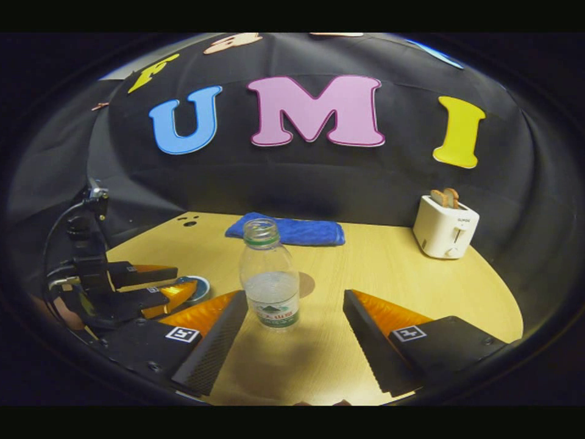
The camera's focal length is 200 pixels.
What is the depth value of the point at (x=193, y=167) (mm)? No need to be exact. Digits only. 597
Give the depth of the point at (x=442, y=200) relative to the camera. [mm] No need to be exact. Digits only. 377
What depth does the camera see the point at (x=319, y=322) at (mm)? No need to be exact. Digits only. 266
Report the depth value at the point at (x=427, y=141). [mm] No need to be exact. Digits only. 400
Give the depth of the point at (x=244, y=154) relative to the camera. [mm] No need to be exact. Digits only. 547
